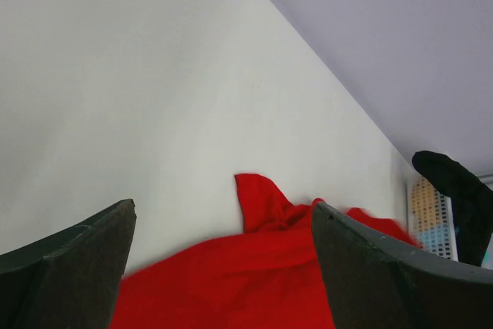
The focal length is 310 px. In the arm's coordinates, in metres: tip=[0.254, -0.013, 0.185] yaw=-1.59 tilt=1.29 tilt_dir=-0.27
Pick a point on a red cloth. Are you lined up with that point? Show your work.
Red cloth: at (236, 289)
Going straight down, the gripper lands at: (98, 238)
Offset right in the picture ≈ 0.164 m
Offset up in the picture ≈ -0.048 m
Picture right, in the arm's axes = (cos(yaw), sin(yaw)) = (cos(-1.59), sin(-1.59)) = (-0.019, -1.000)
Picture up, in the arm's axes = (-sin(yaw), cos(yaw)) = (1.000, -0.019)
Move = offset right × picture right + offset up × picture up = 0.164 × (-0.019, -1.000) + (-0.048) × (1.000, -0.019) = (-0.051, -0.163) m
Goal = tip + move = (0.254, -0.013) + (-0.051, -0.163) = (0.203, -0.176) m
Length of the move = √((-0.051)² + (-0.163)²) = 0.171 m
Lined up (within 0.02 m)? 0.171 ≥ 0.02, so no
